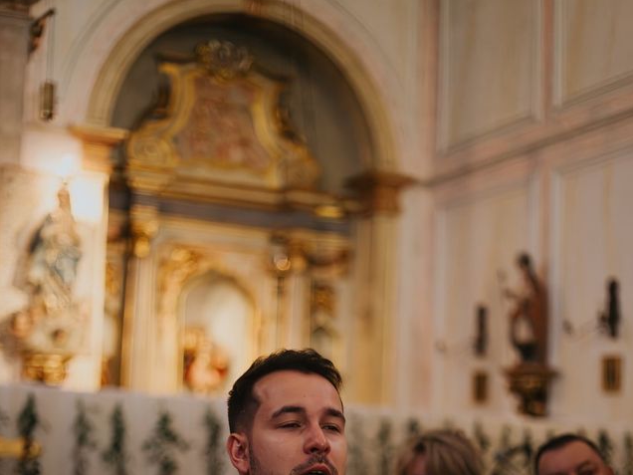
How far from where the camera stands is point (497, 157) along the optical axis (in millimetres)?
11242

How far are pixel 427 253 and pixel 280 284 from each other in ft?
4.97

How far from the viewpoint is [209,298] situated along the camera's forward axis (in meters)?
12.2

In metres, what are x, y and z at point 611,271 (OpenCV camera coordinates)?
(2.34, 0.27, 9.78)

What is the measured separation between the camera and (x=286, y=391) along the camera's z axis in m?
2.95

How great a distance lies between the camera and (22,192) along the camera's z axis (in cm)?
998

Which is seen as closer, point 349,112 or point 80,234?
point 80,234

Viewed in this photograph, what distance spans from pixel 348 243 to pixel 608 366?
12.2 ft

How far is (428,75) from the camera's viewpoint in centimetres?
1230

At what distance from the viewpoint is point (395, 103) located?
1210cm

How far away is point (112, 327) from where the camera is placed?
450 inches

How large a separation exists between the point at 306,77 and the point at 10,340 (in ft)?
14.4

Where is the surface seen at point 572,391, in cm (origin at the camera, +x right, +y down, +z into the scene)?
(208, 125, 1005)

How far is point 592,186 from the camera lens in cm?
1013

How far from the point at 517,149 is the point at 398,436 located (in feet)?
15.3

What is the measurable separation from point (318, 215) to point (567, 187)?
2.98 m

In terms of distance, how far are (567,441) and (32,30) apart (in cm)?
503

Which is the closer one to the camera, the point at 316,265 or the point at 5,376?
the point at 5,376

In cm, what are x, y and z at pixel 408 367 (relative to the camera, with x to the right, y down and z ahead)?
(88, 125, 1187)

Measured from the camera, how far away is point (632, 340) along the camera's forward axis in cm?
944
